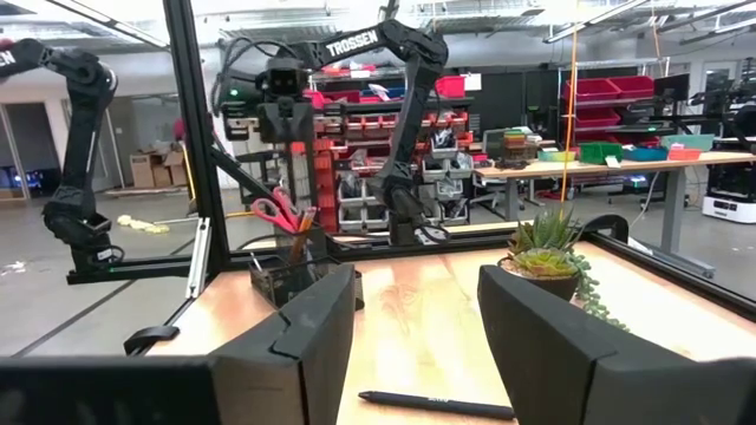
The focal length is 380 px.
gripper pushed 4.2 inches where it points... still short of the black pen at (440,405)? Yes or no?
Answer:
Yes.
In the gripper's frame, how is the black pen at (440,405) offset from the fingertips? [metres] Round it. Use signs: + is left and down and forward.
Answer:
-0.04, 0.22, 0.16
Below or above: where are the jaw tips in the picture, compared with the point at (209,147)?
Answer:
Below.
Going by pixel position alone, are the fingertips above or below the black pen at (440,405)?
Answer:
Above.
